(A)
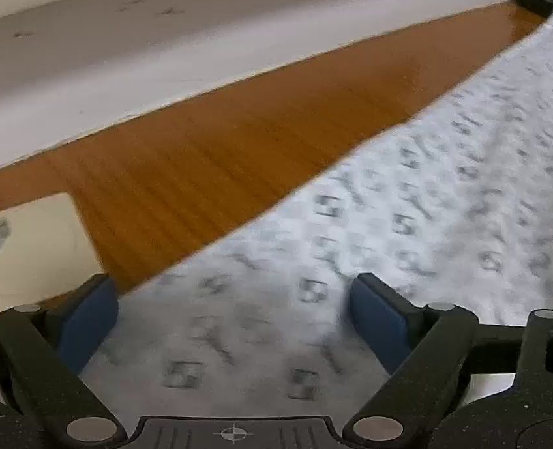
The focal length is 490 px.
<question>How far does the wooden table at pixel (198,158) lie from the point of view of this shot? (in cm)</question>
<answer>It's about 22.4 centimetres away.</answer>
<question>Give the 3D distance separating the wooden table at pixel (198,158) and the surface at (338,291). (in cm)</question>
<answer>Around 10.1 centimetres.</answer>
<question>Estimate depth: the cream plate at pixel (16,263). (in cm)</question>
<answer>Its depth is about 16.7 centimetres.</answer>
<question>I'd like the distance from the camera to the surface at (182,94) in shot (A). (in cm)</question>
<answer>Somewhere near 25.9 centimetres.</answer>
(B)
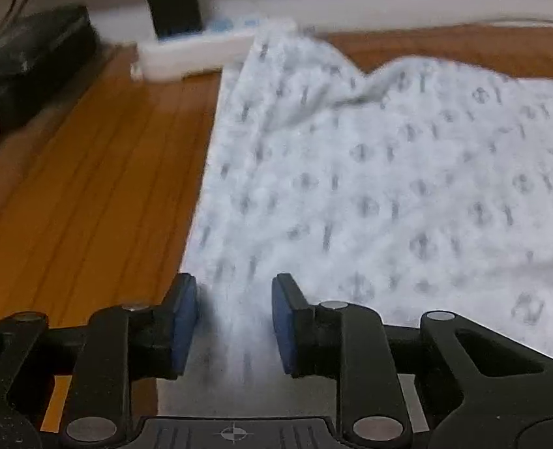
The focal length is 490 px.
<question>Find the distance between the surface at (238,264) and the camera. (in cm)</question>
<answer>The depth is 17.0 centimetres.</answer>
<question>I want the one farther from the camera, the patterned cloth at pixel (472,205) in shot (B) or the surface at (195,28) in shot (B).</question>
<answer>The surface at (195,28) in shot (B) is the farther one.</answer>
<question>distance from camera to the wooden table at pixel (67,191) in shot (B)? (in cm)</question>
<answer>Its depth is about 24.9 centimetres.</answer>
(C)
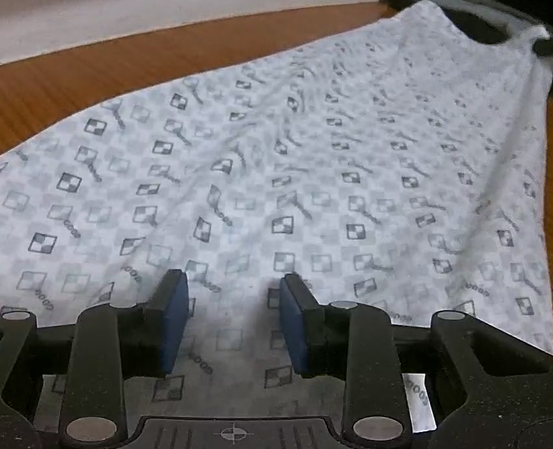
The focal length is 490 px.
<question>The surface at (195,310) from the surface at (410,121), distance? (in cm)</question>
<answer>Just about 20.6 centimetres.</answer>
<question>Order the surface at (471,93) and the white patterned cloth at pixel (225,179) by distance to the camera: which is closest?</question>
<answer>The white patterned cloth at pixel (225,179), it seems.</answer>
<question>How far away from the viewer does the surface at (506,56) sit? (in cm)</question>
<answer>Maybe 45.7 centimetres.</answer>
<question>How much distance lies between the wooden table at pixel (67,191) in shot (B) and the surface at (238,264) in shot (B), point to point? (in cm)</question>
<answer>Best guess: 13.2 centimetres.</answer>
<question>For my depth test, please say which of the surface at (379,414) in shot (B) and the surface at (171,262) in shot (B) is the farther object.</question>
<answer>The surface at (171,262) in shot (B) is farther.</answer>
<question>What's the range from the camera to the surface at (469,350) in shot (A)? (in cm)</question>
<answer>It's about 9.1 centimetres away.</answer>
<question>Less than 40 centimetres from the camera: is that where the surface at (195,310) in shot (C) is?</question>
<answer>Yes.</answer>
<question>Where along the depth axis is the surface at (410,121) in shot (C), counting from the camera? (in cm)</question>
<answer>The depth is 30.2 centimetres.</answer>
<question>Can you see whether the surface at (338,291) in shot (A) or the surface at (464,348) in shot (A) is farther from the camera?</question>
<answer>The surface at (338,291) in shot (A) is further away.</answer>
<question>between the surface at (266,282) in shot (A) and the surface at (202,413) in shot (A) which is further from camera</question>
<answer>It's the surface at (266,282) in shot (A).</answer>
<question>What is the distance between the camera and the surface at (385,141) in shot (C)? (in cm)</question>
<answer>About 27.3 centimetres.</answer>
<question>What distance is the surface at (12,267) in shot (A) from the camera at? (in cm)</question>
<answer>About 16.5 centimetres from the camera.</answer>
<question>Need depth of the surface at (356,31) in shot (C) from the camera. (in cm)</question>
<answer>Maybe 42.2 centimetres.</answer>
